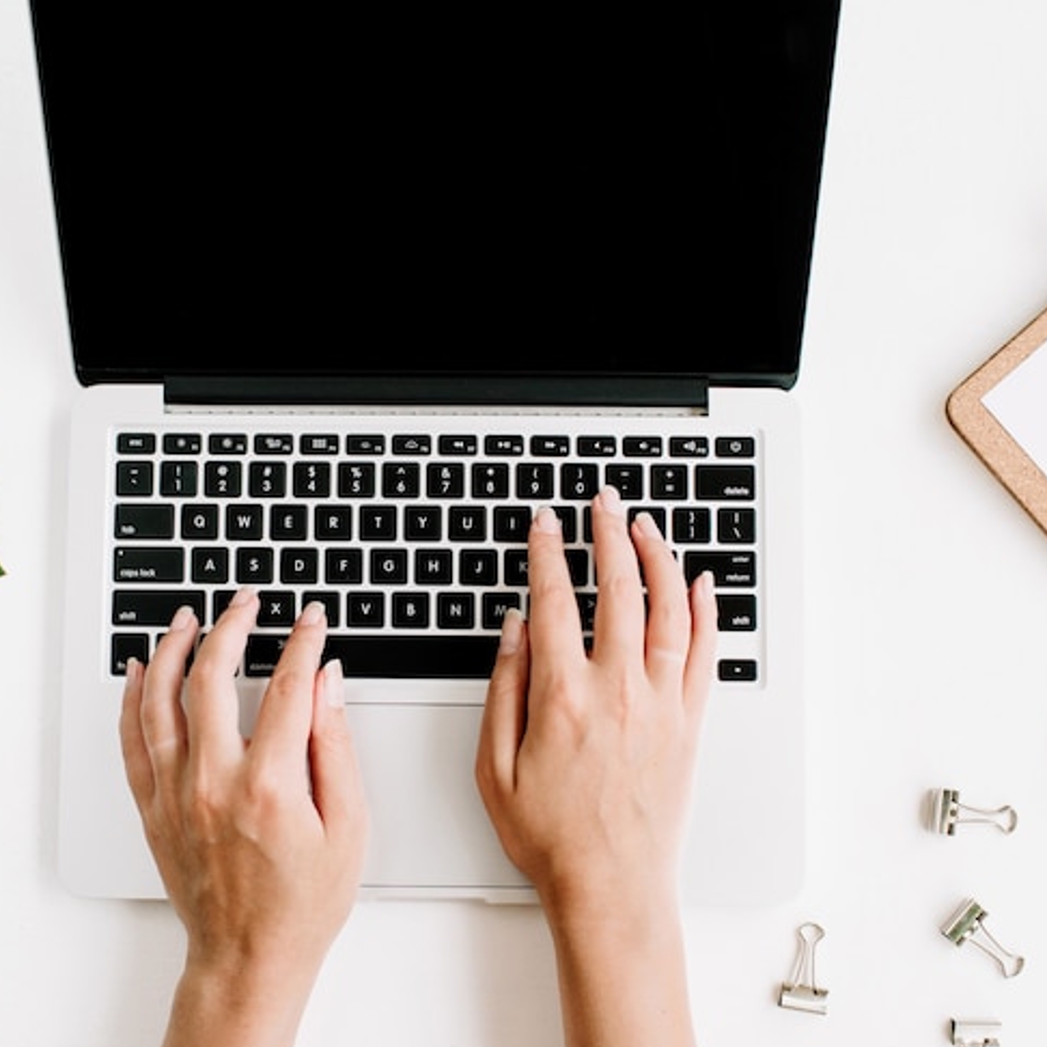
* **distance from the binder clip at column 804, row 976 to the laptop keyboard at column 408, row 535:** 25.5 centimeters.
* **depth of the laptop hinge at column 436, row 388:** 82.2 centimeters.
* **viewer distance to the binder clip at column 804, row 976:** 81.8 centimeters.
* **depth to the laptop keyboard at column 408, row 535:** 81.4 centimeters.
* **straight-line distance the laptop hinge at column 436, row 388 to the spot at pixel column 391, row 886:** 21.4 centimeters.
